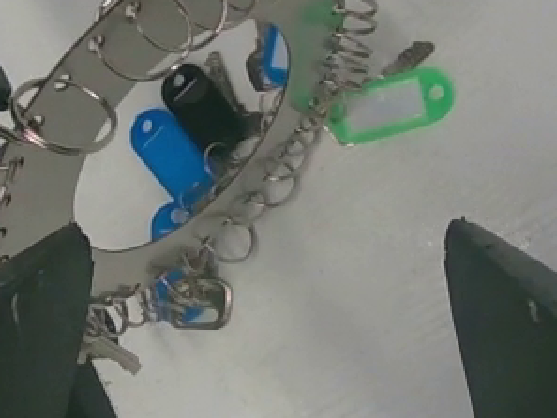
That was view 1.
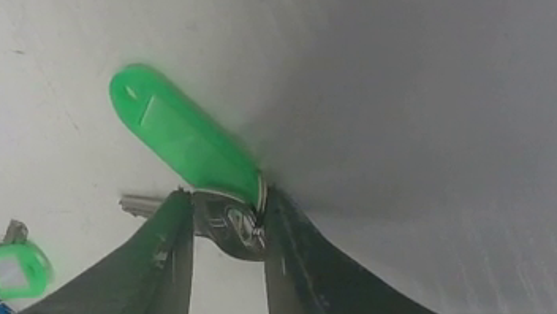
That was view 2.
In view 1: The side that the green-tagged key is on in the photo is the right.
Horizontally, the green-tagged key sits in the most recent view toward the left.
